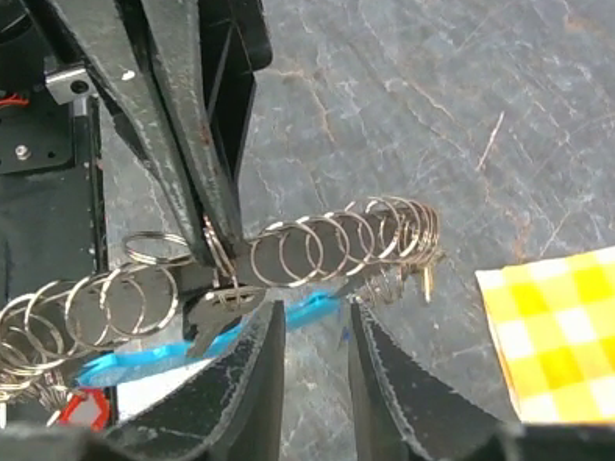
What's the camera depth reading for point [264, 196] in centimetres? Leave out the unit.
Answer:
46.8
How far do you reckon point [122, 41] is from point [453, 227] in centimetres? Leave out the unit.
Answer:
34.4
Taking 40 cm as the threshold, is point [122, 41] beyond it from the camera?
Answer:
No.
Figure out whether point [28, 163] or point [476, 24] is nearer the camera.
Answer:
point [28, 163]
How far is point [28, 163] to point [476, 24] in centimetres? Leave out the unit.
Answer:
40.6
Could you tell me how far apart point [264, 196] and point [453, 252] really are in centimetres? Leave out the unit.
Answer:
14.8
